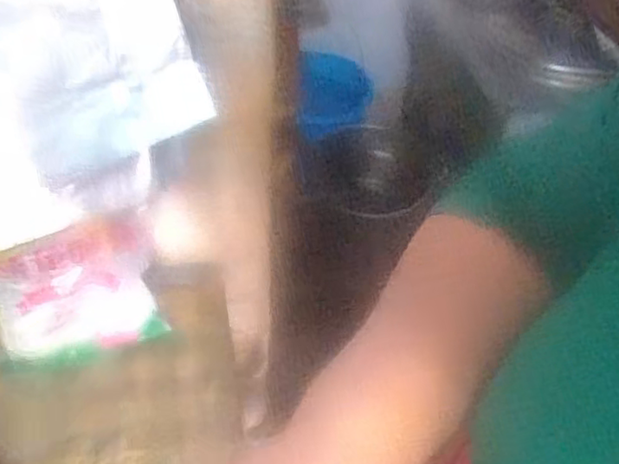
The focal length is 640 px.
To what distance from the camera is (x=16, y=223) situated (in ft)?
1.899

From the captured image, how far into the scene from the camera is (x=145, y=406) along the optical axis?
69.2 cm

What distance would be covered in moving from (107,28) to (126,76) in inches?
1.78

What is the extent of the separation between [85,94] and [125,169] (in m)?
0.081

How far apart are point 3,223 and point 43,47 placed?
170 millimetres

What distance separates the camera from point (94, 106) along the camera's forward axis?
0.540 metres

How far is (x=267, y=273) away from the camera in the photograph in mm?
945

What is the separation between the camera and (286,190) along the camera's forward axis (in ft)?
2.793

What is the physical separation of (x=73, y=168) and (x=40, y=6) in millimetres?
136

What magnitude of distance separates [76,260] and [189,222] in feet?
0.541

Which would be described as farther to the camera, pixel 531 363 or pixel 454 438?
pixel 454 438

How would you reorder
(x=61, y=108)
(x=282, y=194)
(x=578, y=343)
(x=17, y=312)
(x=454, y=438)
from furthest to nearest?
(x=282, y=194), (x=17, y=312), (x=61, y=108), (x=454, y=438), (x=578, y=343)

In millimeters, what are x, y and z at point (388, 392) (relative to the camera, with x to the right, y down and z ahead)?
(36, 74, 297)

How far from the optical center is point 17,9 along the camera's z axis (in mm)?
475

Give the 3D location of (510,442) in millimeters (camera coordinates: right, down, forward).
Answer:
(85, 89, 270)

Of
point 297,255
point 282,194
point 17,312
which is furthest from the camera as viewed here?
point 297,255

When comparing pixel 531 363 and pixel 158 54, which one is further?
pixel 158 54

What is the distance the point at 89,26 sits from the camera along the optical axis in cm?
50.9

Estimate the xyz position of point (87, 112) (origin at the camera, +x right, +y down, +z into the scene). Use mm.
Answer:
(-185, -99, 539)

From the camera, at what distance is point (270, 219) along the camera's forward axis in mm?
870

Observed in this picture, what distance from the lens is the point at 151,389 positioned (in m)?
0.712

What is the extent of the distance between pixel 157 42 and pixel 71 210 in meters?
0.175

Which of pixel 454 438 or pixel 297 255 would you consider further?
pixel 297 255
